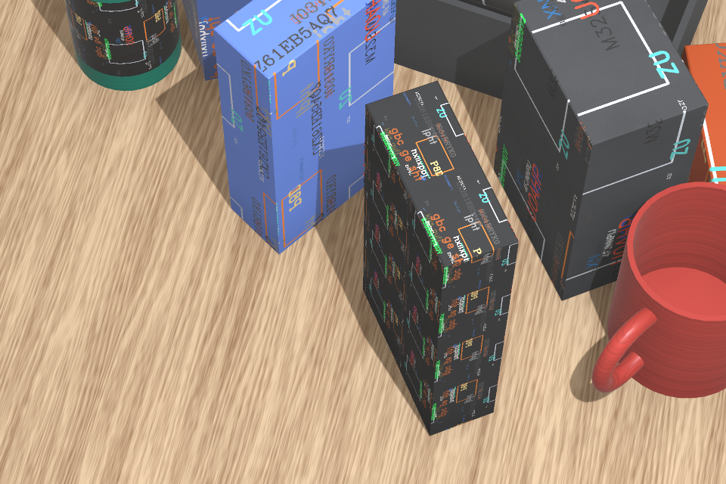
(1) Please report the distance between the lens and the box seen at (591, 129). Roughly is fine. Say it as you would aloud.
Solution: ninety-eight centimetres
(2) Estimate how far from the lens the mug seen at (684, 278) is. Roughly is fine. Say it as you would aloud.
Solution: one hundred twelve centimetres
(3) how far away is the spot at pixel (426, 56) from the camera in this shot
Roughly is fine. Say it as you would aloud.
Solution: one hundred eighteen centimetres
(4) Where along the depth axis is the spot at pixel (504, 17), counting from the camera? Roughly is fine. Say it as you would aloud.
Solution: one hundred twelve centimetres
(5) Between the spot at pixel (496, 120) and the box seen at (591, 129), how far is it? Roughly is fine. Say it as you would aloud.
Solution: twenty centimetres
(6) Estimate how far from the lens the spot at pixel (496, 120) is. Roughly is fine. Say it as you would aloud.
Solution: one hundred eighteen centimetres
(7) What distance separates the spot at pixel (93, 37) from the camera? Roughly is fine. Say it as you would aloud.
Solution: one hundred fourteen centimetres
